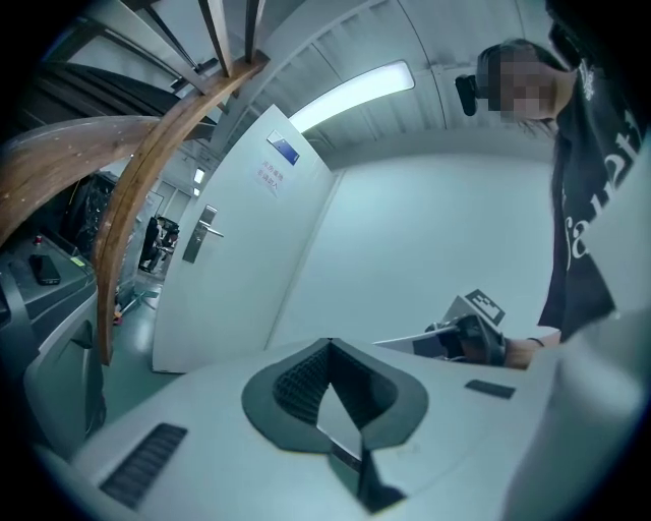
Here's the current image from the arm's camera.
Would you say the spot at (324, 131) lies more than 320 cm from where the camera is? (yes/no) No.
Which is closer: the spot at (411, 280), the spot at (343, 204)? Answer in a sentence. The spot at (411, 280) is in front.
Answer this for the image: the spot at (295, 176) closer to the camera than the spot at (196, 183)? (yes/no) Yes.
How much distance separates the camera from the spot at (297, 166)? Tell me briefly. 112.2 cm.
